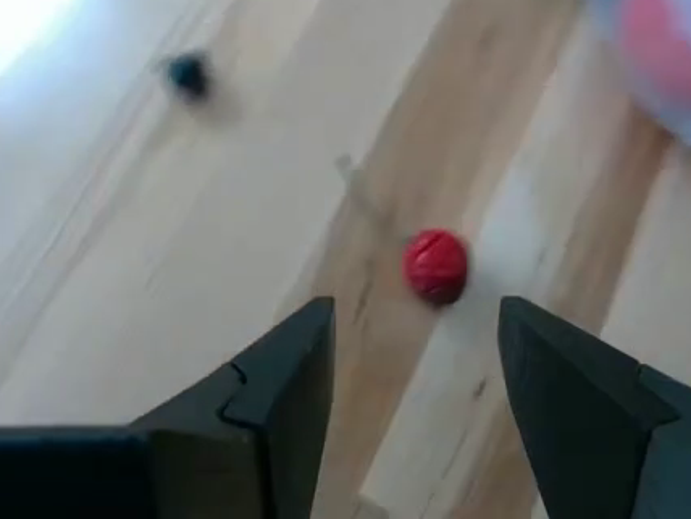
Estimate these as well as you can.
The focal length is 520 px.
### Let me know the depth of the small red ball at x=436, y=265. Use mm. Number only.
149

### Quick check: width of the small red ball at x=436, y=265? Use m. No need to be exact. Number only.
0.02

